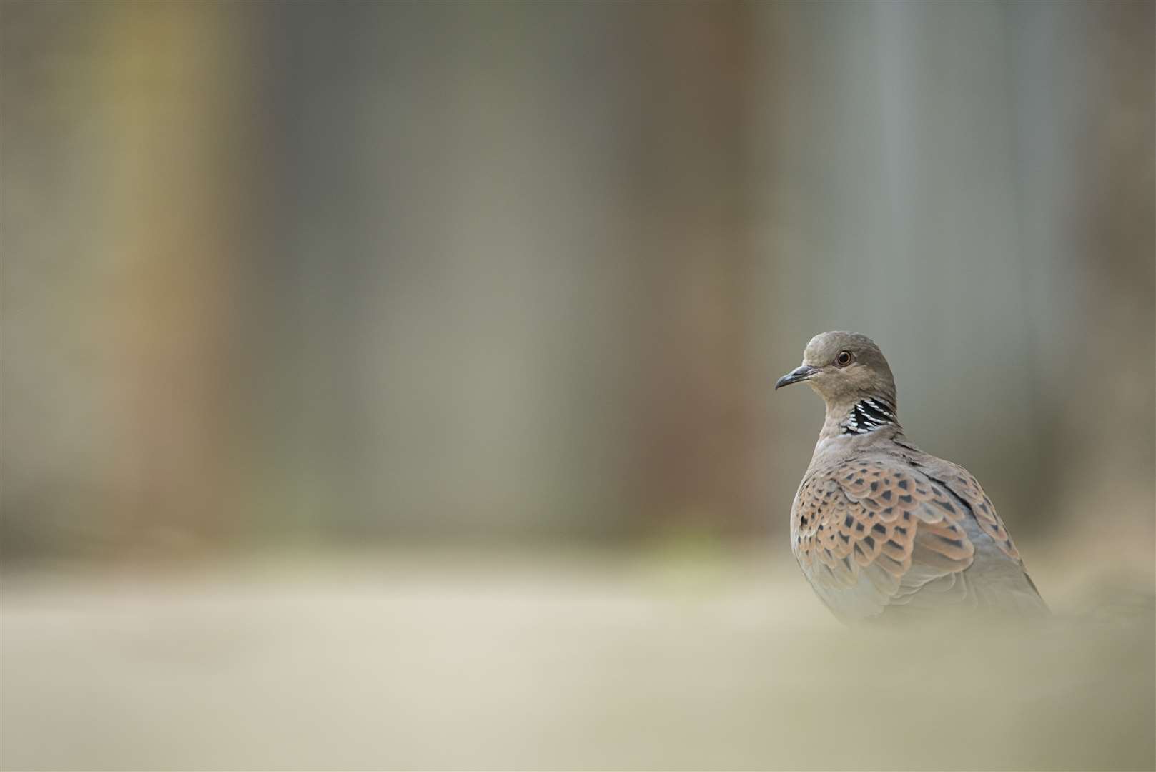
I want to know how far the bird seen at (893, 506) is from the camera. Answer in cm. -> Estimated at 62.4 cm.
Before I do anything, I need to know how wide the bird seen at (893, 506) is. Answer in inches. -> About 3.1 in.
